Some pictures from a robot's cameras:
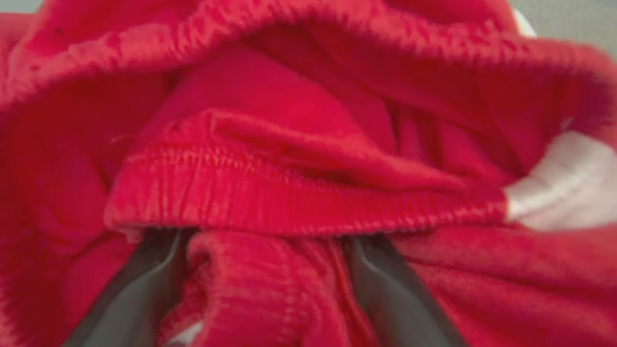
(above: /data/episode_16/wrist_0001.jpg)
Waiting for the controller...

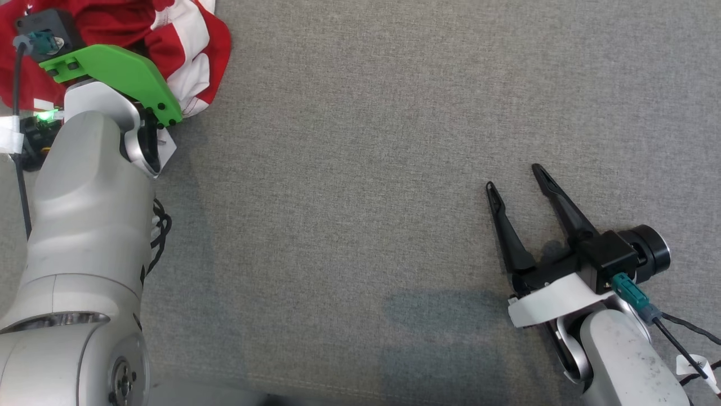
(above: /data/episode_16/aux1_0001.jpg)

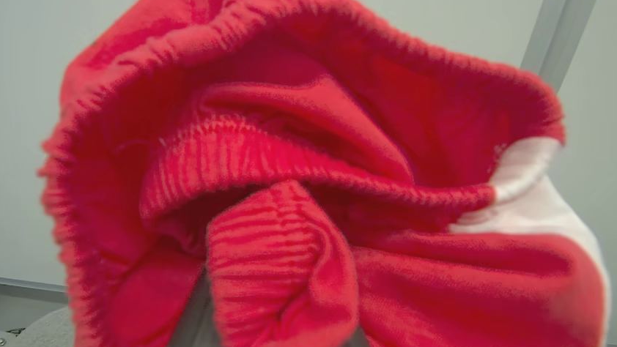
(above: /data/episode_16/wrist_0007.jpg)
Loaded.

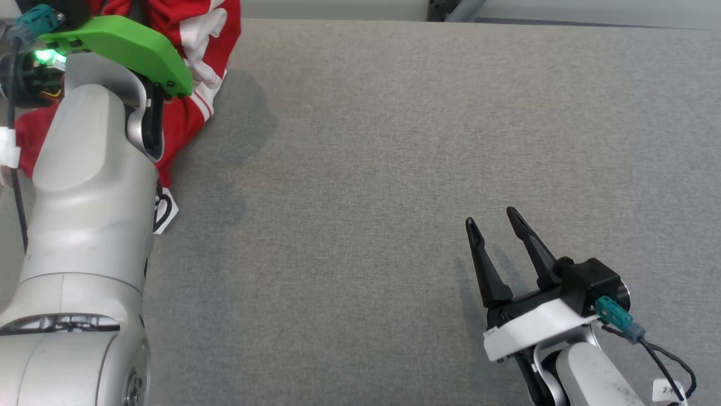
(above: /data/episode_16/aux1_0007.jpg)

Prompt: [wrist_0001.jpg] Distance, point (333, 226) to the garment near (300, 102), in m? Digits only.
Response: 0.031

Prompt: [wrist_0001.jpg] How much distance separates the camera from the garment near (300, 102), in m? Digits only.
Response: 0.089

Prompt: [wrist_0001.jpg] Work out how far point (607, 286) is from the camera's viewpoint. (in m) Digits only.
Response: 0.080

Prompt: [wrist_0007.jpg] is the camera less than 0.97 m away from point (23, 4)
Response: Yes.

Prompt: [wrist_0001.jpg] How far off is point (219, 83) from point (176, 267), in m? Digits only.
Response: 0.045

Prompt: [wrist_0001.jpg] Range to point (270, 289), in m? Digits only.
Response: 0.073

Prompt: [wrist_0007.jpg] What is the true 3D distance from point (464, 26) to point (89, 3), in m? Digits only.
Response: 0.522

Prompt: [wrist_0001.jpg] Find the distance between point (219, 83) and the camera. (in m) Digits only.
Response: 0.086

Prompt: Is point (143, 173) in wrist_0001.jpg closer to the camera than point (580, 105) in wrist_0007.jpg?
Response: Yes.

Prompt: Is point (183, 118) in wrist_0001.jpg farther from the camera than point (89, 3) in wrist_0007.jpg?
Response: No.

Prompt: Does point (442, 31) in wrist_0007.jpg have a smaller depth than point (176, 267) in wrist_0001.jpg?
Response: No.

